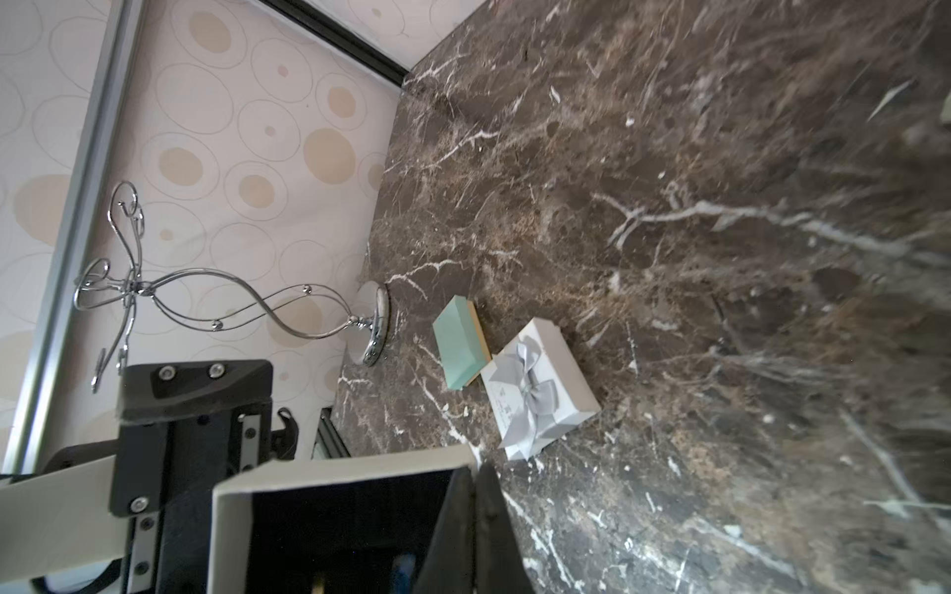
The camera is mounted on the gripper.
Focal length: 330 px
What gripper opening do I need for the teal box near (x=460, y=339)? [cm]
Roughly 5.4 cm
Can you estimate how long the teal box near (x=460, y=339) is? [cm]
Roughly 8.3 cm
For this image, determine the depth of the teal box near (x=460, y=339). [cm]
Roughly 34.4 cm
